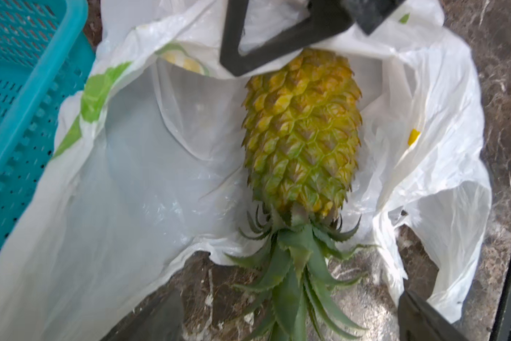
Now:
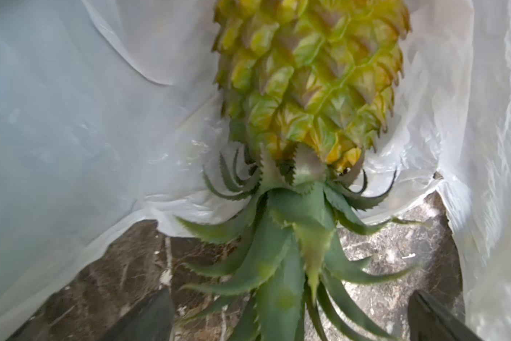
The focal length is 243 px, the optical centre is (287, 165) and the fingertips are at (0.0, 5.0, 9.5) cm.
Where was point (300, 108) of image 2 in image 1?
[293, 182]
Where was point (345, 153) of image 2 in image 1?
[325, 204]
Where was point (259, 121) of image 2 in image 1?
[270, 189]
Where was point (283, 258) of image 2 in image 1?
[287, 272]
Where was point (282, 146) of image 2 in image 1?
[284, 203]
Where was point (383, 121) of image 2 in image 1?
[346, 183]
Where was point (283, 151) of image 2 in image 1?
[285, 206]
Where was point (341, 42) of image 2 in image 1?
[314, 144]
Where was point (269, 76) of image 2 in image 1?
[275, 165]
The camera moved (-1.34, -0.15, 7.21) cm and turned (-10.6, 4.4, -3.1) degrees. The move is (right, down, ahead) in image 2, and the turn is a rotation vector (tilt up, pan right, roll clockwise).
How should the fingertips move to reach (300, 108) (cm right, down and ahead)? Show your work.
Same point in image 1: (293, 182)
Lens distortion: small, but non-square pixels can throw off triangulation
Depth ≈ 9.4 cm
Right of the camera = (x - centre x) × depth / focal length = (300 - 287) × 9.4 / 243 = 0.5 cm
Down from the camera = (y - centre y) × depth / focal length = (108 - 165) × 9.4 / 243 = -2.2 cm
From the fingertips = (right, down, depth) - fingertips = (0.5, -2.2, 9.4) - (0.0, 5.0, 9.5) = (0.5, -7.2, -0.1) cm
Between the fingers? no
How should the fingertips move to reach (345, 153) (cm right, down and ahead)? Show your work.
Same point in image 1: (325, 204)
Lens distortion: small
With the camera's turn undone = (325, 204) rotated by (10.6, -4.4, 3.1) degrees = (305, 160)
Disparity in x = 305 - 345 = -40 px
Pixels from centre = 305 - 287 = 18 px
Depth = (focal length × move right - pixels from centre × move ahead) / disparity = (243 × (-1.34) - 18 × 7.21) / (-40) = (-325.62 - 129.78) / (-40) = -455.4 / (-40) = 11.4 cm
Right of the camera = (x - centre x) × depth / focal length = (345 - 287) × 11.4 / 243 = 2.7 cm
Down from the camera = (y - centre y) × depth / focal length = (153 - 165) × 11.4 / 243 = -0.6 cm
From the fingertips = (right, down, depth) - fingertips = (2.7, -0.6, 11.4) - (0.0, 5.0, 9.5) = (2.7, -5.6, 1.9) cm
Between the fingers? no
